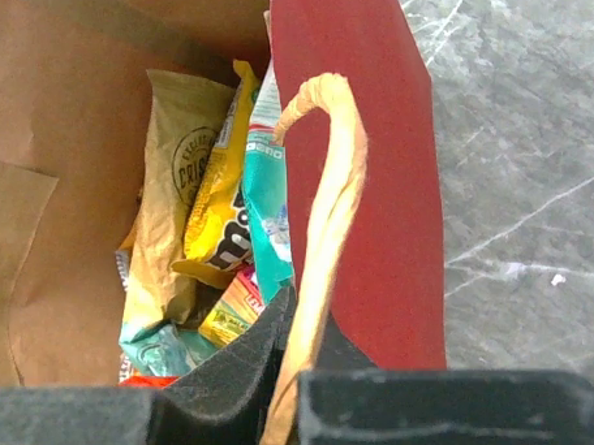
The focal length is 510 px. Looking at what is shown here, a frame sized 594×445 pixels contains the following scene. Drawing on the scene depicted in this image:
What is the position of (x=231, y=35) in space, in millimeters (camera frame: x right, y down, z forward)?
(-36, -102, 284)

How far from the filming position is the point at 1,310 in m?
0.27

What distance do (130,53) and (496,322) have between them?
0.30 metres

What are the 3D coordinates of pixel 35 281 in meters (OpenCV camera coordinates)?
(-0.141, 0.032, 0.281)

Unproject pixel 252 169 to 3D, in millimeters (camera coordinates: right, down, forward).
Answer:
(-19, -22, 221)

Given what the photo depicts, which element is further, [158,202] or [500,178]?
[500,178]

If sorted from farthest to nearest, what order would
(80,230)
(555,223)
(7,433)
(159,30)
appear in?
(555,223) → (80,230) → (159,30) → (7,433)

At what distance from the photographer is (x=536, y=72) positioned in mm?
388

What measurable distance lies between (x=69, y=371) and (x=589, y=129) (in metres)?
0.39

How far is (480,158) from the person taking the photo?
39.1 cm

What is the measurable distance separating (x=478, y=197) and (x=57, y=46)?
296 mm

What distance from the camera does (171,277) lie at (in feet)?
0.94

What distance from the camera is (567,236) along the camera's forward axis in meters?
0.37

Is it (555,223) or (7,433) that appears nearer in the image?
(7,433)

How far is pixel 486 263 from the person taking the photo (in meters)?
0.38

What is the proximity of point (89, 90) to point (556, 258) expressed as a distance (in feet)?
1.08

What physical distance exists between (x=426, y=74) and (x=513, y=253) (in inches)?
5.96

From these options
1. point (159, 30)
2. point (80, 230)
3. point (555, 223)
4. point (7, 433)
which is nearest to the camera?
point (7, 433)

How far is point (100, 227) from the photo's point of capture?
301 millimetres

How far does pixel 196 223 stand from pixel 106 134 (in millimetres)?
66

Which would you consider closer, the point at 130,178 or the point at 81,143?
the point at 81,143

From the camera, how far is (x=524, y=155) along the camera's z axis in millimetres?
384

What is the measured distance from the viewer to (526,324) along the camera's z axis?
369 mm
